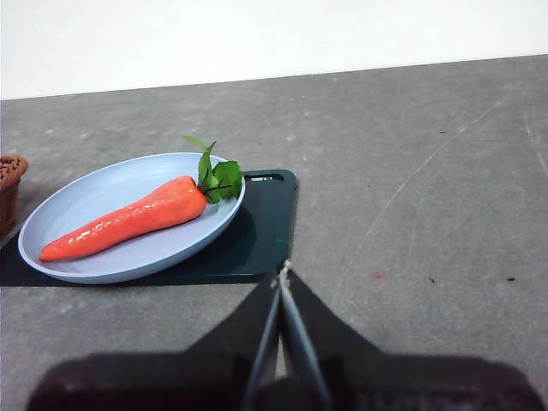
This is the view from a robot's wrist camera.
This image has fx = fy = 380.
Q1. How far into the scene is point (536,21), counting from the camera (m)?
A1. 0.633 m

Q2. Find the distance between point (112,56) and the camera. In m, please.
A2. 0.763 m

Q3. Is the camera more than 0.23 m away from point (197,279)?
A3. Yes

Q4. Point (488,211) and point (112,56): distance (m)?
A4. 0.730 m

Q5. How far are point (420,310) and point (536,21) from each other (m)?
A5. 0.622 m

Q6. How far is point (217,136) from point (197,279) (m)?
A6. 0.284 m

Q7. Find which of point (420,310) and point (134,64) lies farther from the camera.
A7. Point (134,64)

Q8. Say the depth of point (217,136). In m, please.
A8. 0.539 m

